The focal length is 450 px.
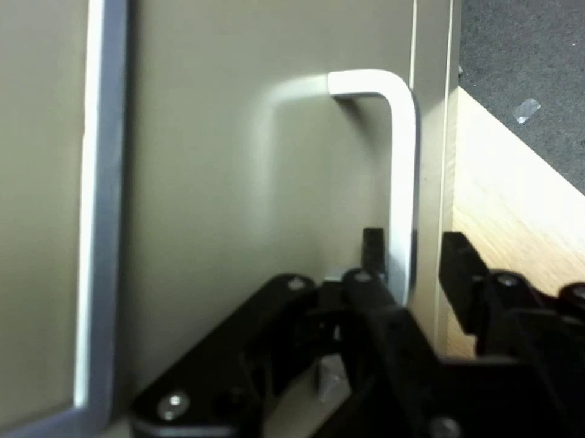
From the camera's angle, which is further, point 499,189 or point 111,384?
point 499,189

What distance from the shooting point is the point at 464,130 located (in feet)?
1.179

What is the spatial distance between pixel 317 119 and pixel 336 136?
0.052 ft

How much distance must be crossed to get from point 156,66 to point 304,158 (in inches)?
2.74

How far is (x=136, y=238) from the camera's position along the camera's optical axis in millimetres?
106

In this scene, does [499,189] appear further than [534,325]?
Yes

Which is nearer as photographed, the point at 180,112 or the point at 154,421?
the point at 154,421

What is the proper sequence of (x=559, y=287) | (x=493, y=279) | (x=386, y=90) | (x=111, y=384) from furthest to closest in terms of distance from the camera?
(x=559, y=287) → (x=386, y=90) → (x=493, y=279) → (x=111, y=384)

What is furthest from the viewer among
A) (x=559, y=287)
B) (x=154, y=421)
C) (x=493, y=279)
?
(x=559, y=287)

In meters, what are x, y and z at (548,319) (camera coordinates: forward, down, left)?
(0.097, 0.023, -0.058)

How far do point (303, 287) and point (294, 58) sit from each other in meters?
0.086

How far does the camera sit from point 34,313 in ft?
0.289

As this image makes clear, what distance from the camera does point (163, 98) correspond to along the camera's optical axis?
0.112m

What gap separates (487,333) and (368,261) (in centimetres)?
4.0

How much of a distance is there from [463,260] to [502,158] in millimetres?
236

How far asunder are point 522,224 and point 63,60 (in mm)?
331

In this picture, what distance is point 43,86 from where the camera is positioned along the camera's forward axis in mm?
89

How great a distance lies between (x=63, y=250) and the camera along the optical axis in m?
0.092

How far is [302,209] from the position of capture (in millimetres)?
165

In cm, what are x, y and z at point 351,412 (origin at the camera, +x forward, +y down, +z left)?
(8.2, 3.6, -1.1)

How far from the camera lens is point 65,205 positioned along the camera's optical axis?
0.092m

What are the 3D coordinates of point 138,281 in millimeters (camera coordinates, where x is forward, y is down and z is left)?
(106, 15, 36)

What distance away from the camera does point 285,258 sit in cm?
15.6
